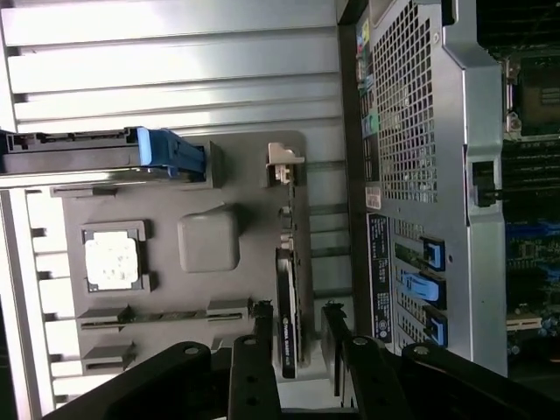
Relative to the camera, the processor chip at (111, 261) sits at a depth of 29.3 centimetres.
Looking at the gpu at (290, 290) and the spot at pixel (114, 234), the camera sits closer to the gpu at (290, 290).
The z-distance from the camera to the tray at (249, 175) is 30.5 centimetres.
Measured point to point, the gpu at (290, 290) and the spot at pixel (304, 344) are 7.2 centimetres apart.
The spot at pixel (45, 345) and the tray at (249, 175) are 24.8 centimetres apart.
The processor chip at (111, 261) and the spot at pixel (190, 100) sit about 15.5 centimetres from each other.
The z-distance from the camera to the spot at pixel (190, 100) is 30.3 centimetres.
